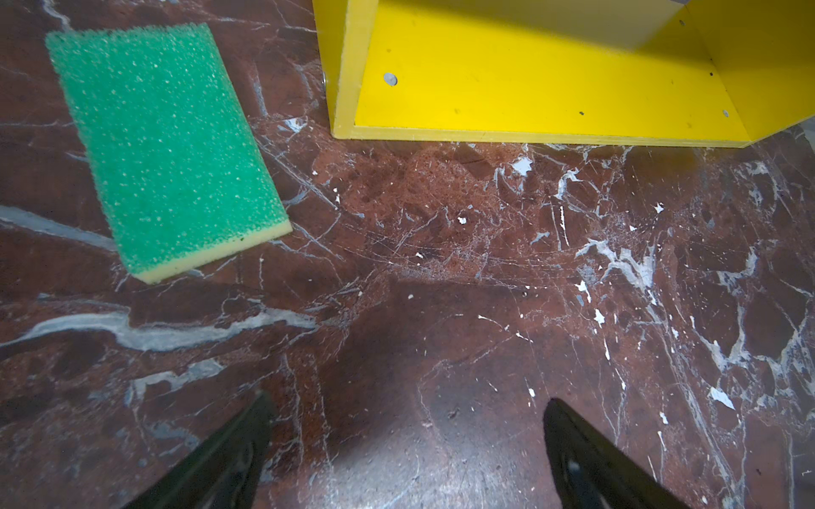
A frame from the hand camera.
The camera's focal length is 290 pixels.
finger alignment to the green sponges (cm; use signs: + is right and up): (-11.1, +7.0)
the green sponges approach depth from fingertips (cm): 8.2
